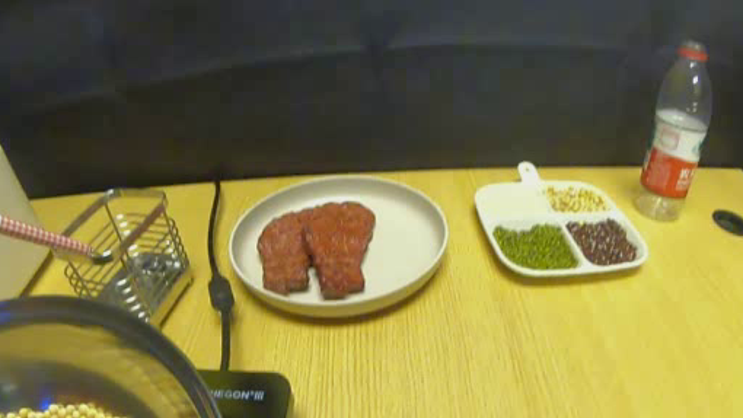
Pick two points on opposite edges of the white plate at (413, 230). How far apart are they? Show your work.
Real span ≈ 20.6 cm
Opposite edges: (229, 246), (445, 246)
Apparent span = 445 - 229 = 216 px
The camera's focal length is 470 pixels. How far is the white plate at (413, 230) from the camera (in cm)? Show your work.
Distance = focal length * real span / apparent span = 470 * 20.6 / 216 = 44.8 cm
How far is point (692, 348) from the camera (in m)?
0.288
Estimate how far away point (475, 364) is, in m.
0.328
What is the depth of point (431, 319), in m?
0.372
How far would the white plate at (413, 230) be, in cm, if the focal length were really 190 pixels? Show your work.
Distance = focal length * real span / apparent span = 190 * 20.6 / 216 = 18.1 cm
